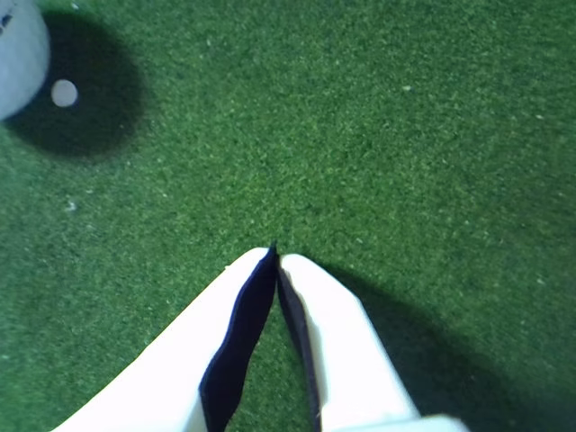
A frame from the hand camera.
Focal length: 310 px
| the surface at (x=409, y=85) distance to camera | 11.0 centimetres |
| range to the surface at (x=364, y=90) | 11.1 centimetres |
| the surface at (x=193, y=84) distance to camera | 11.7 centimetres |
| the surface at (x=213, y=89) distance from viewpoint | 11.7 centimetres |
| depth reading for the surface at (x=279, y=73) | 11.4 centimetres |
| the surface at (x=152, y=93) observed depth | 11.9 centimetres |
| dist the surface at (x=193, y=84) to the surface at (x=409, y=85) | 7.8 centimetres |
